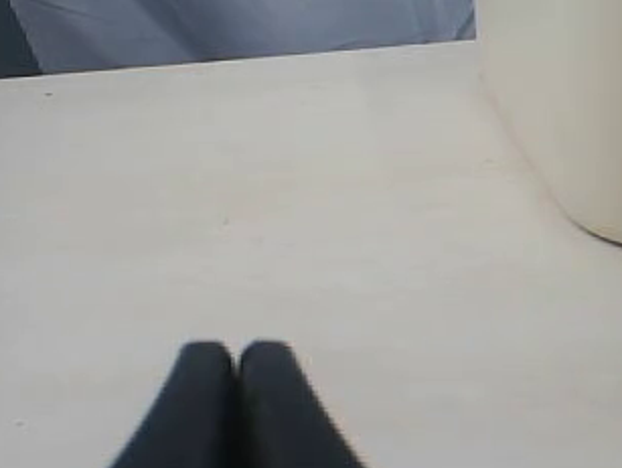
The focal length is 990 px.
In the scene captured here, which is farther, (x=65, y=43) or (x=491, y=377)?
(x=65, y=43)

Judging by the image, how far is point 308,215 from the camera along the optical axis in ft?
1.688

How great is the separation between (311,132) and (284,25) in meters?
0.303

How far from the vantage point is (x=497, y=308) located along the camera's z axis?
44.3 centimetres

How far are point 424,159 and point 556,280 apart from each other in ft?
0.410

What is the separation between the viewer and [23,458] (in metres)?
0.384

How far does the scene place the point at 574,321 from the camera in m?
0.434

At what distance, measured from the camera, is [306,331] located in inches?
17.23

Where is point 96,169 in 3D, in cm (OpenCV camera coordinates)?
(-12.5, -3.8, 57.3)

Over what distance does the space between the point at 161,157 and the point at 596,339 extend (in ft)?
0.888

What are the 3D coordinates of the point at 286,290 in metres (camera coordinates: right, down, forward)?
(-0.011, 0.026, 0.463)

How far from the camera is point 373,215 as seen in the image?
0.511m

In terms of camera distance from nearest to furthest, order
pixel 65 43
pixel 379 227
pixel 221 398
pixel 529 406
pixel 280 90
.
pixel 221 398, pixel 529 406, pixel 379 227, pixel 280 90, pixel 65 43

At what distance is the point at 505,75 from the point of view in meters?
0.537

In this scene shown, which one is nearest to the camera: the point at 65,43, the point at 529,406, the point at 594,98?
the point at 529,406

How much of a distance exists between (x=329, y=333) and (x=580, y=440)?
0.110 meters

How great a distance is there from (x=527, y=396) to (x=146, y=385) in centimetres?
15.1

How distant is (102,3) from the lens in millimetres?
935

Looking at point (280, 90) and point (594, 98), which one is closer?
point (594, 98)

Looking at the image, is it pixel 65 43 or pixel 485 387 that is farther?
pixel 65 43

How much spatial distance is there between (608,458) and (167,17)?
664 mm

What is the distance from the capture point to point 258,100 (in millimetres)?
636

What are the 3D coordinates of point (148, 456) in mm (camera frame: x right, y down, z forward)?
(-14, 19, 89)
